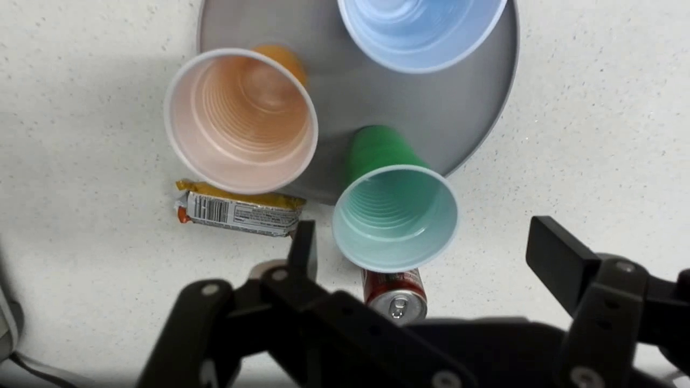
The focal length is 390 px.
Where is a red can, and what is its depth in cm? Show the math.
Position in the image: (394, 290)
Edges: (364, 297), (426, 296)
Size in the image = √((426 - 364)² + (297 - 296)²) = 62 px
Physical size ≈ 5.4 cm
Depth = focal length × physical size / size in the image = 390 × 5.4 / 62 = 34.0 cm
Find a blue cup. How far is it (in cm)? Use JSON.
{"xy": [418, 35], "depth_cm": 26.7}
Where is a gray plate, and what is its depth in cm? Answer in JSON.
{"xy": [442, 106], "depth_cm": 36.1}
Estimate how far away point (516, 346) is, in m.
0.086
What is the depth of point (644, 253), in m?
0.469
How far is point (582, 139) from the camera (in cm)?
39.0
